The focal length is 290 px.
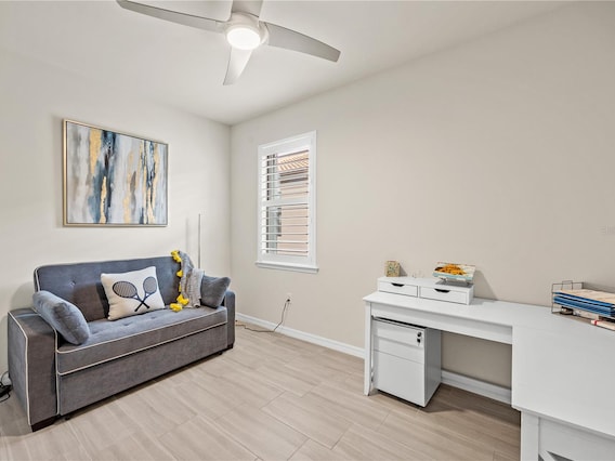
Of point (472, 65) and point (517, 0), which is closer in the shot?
point (517, 0)

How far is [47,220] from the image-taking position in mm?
2394

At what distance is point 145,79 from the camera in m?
2.68

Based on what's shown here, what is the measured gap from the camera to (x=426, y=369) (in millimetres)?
2002

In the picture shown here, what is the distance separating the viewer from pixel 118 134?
2800 millimetres

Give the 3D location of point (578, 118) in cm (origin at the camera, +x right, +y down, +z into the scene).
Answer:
(168, -70, 190)

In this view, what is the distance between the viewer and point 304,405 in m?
2.03

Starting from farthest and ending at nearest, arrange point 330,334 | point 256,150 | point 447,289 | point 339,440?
point 256,150, point 330,334, point 447,289, point 339,440

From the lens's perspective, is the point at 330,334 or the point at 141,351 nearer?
the point at 141,351

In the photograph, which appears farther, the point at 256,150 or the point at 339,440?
the point at 256,150

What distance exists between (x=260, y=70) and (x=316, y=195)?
1279mm

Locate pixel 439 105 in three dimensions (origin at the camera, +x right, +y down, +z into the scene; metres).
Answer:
(1.04, -1.00, 2.38)

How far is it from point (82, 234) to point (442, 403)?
3295 mm

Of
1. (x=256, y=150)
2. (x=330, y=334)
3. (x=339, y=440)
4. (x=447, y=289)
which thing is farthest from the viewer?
(x=256, y=150)

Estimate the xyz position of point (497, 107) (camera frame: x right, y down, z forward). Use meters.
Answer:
(1.35, -0.88, 2.15)

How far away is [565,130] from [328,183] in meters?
1.79

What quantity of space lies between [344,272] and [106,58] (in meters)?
2.80

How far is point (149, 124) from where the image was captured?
3082 millimetres

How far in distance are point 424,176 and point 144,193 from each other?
276 centimetres

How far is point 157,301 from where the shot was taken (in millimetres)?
2658

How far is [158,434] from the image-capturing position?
1.70 m

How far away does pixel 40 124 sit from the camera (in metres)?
2.35

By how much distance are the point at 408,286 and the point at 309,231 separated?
128 cm
